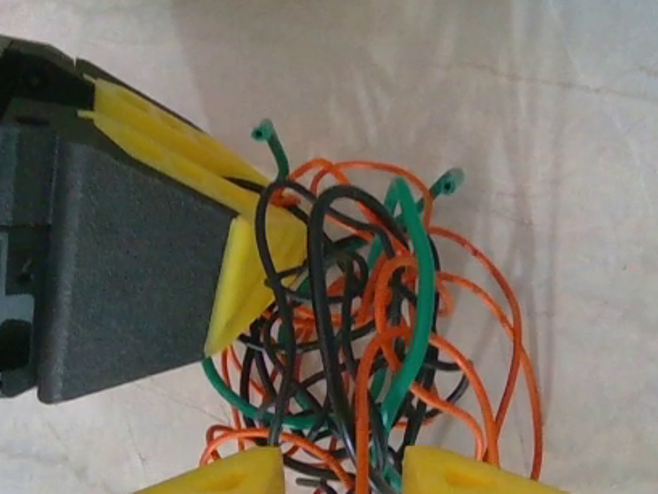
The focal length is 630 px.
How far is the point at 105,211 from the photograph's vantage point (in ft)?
0.39

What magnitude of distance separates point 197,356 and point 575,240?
9.3cm

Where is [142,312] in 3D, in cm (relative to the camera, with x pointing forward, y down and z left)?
(13.1, 1.4, 3.9)

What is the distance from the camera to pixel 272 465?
84 millimetres

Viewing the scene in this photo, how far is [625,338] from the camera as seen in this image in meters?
0.14

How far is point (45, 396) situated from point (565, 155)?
13.2cm

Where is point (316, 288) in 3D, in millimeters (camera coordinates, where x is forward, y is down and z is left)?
(130, 9, 3)

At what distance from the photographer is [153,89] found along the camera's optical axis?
0.24m

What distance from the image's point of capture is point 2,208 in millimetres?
116

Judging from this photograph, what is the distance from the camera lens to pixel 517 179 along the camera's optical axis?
0.16 meters

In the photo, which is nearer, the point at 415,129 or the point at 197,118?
the point at 415,129

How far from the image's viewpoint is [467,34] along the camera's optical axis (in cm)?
17.4

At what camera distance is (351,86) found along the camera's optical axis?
19.1 cm

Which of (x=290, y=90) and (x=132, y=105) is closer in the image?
(x=132, y=105)

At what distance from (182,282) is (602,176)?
0.330ft

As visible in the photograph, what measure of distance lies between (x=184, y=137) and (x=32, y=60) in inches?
1.55

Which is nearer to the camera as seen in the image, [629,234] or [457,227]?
[629,234]

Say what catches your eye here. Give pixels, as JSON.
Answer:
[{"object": "cables", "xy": [357, 321]}]
